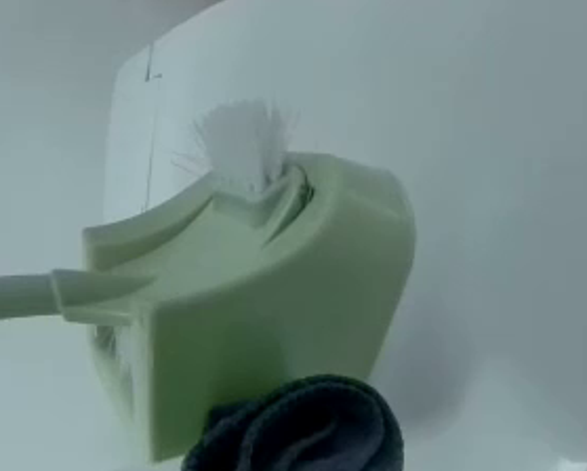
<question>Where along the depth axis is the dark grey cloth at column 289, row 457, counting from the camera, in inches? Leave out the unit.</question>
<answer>2.8</answer>
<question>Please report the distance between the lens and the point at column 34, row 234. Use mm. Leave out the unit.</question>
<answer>491</answer>
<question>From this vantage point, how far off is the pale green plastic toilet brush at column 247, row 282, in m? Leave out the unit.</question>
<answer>0.085</answer>
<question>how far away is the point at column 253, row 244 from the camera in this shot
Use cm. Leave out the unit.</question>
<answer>10.7</answer>
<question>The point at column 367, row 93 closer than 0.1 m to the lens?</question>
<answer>No.</answer>
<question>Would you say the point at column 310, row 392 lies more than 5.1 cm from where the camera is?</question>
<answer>Yes.</answer>
